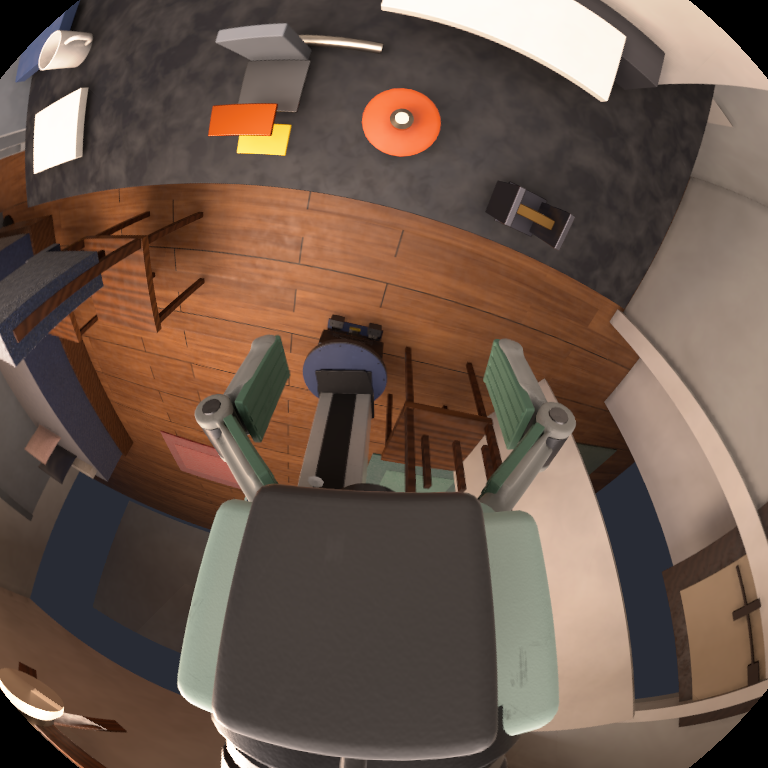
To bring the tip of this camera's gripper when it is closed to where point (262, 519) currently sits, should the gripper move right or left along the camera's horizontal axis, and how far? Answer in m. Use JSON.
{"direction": "left", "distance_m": 0.017}

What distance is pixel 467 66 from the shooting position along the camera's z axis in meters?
0.229

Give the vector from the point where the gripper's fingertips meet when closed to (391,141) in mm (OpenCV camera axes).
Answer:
(8, -288, 145)

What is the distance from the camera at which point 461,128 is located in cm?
30.2

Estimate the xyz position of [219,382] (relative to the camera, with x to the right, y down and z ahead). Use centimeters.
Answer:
(-116.7, -1.1, 187.7)

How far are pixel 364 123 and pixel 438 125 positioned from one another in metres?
0.092

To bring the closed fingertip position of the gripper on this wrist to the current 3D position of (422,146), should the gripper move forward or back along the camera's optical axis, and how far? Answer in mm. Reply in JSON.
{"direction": "forward", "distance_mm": 148}

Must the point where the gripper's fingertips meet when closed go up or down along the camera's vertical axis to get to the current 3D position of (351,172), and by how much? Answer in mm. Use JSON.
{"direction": "up", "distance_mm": 300}

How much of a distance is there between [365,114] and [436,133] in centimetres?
9.2

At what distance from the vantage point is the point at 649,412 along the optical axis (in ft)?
4.626

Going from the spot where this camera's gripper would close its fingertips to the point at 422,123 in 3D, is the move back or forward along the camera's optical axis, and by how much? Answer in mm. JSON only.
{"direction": "forward", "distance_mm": 126}

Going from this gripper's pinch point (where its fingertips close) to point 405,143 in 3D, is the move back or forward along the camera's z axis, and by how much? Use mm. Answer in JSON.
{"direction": "forward", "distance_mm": 146}

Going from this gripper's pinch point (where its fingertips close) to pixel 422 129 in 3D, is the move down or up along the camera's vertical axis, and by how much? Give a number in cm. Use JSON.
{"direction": "up", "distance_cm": 30.1}

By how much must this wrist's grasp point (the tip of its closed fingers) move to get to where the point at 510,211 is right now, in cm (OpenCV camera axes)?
(15.2, -19.6, 15.8)

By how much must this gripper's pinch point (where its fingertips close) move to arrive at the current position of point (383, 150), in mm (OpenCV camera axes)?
(-2, -281, 156)

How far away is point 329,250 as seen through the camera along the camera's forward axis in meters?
1.271

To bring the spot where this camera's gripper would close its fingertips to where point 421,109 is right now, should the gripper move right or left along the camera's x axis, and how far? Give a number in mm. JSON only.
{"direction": "right", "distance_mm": 45}

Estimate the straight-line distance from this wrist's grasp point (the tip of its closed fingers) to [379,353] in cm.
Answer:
131.7

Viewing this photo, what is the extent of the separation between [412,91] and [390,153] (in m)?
0.093

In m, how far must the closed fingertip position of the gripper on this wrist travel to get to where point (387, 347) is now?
1.517
